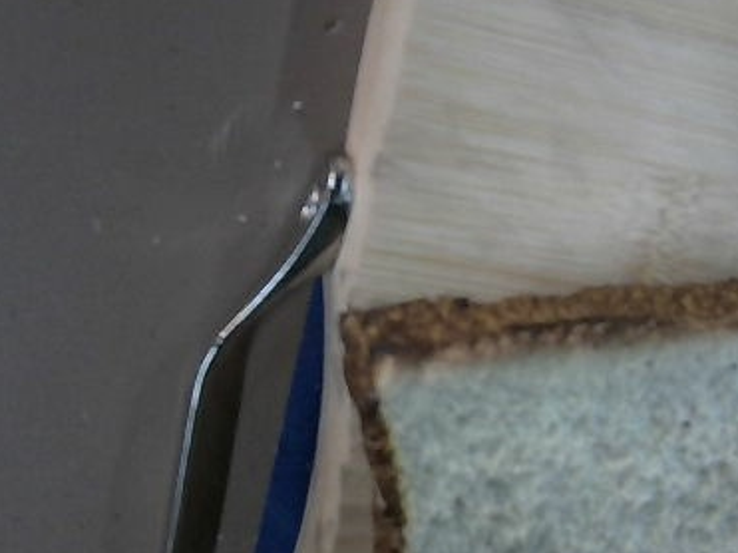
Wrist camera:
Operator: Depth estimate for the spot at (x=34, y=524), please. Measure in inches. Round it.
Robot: approximately 6 in
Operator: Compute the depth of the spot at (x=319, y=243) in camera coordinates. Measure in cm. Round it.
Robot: approximately 14 cm
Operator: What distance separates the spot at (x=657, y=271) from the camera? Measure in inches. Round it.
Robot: approximately 6 in
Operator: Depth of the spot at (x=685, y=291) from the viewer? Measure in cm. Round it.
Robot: approximately 14 cm
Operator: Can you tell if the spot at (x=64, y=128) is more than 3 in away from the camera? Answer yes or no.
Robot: yes
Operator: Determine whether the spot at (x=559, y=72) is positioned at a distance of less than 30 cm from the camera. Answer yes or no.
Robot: yes
